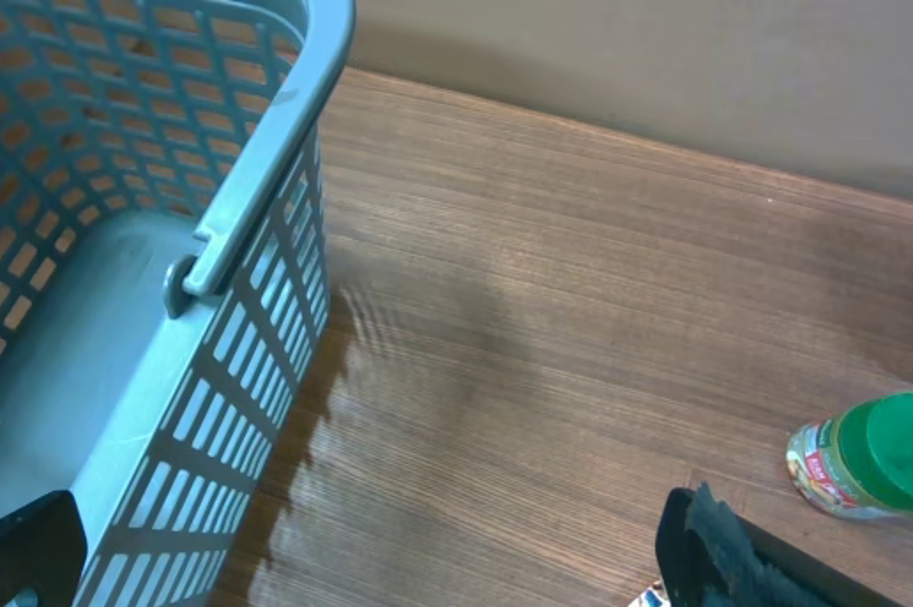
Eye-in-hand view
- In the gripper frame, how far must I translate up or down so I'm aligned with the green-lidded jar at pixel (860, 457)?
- 14.7cm down.
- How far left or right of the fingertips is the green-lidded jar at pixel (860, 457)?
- 28.5cm right.
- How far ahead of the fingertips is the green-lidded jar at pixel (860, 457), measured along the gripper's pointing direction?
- 19.2cm.
